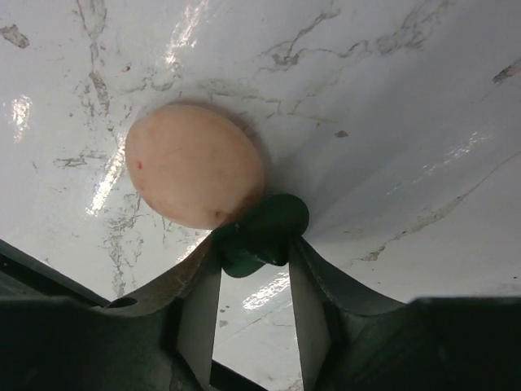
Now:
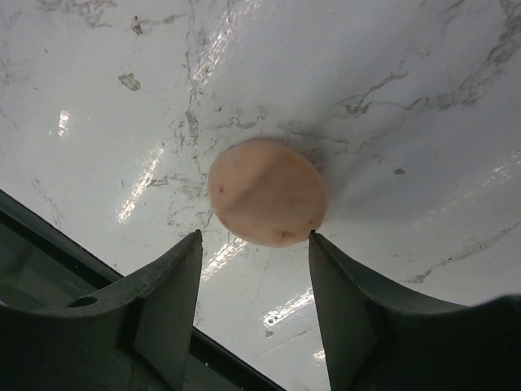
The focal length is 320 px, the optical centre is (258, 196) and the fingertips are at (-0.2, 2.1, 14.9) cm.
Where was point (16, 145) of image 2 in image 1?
out of view
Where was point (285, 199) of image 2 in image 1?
[212, 174]
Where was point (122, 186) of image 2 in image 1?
[35, 169]
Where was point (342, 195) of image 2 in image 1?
[281, 165]
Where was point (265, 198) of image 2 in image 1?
[189, 173]
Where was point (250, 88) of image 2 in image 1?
[159, 39]
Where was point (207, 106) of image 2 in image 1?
[113, 64]
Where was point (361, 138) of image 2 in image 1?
[294, 96]
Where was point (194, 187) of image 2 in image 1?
[116, 166]
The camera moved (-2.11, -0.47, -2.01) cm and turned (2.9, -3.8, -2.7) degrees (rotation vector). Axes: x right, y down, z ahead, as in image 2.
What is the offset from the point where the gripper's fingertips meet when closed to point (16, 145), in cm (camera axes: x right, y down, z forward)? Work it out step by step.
In image 1: out of view, so can't triangulate
Depth ≈ 19.3 cm
Right of the camera ≈ -14.8 cm
Down from the camera ≈ -3.1 cm
Offset = (right, down, depth) - fingertips = (-14.8, -3.1, 19.3) - (-0.2, 2.1, 14.9) = (-14.6, -5.2, 4.4) cm
Between the fingers? no
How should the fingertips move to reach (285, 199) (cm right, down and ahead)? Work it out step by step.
In image 1: (212, 174)
Lens distortion: small
Corrected for the turn = (212, 174) rotated by (-2.9, 3.8, 2.7) degrees = (234, 189)
Shift in x = 234 - 285 = -51 px
Pixels from centre = 234 - 258 = -24 px
Depth = (focal length × move right - pixels from centre × move ahead) / shift = (320 × (-2.11) - (-24) × (-2.01)) / (-51) = (-675.2 - 48.24) / (-51) = -723.44 / (-51) = 14.2 cm
Right of the camera = (x - centre x) × depth / focal length = (285 - 258) × 14.2 / 320 = 1.2 cm
Down from the camera = (y - centre y) × depth / focal length = (199 - 196) × 14.2 / 320 = 0.1 cm
Offset = (right, down, depth) - fingertips = (1.2, 0.1, 14.2) - (-0.2, 2.1, 14.9) = (1.4, -2.0, -0.7) cm
Between the fingers? maybe
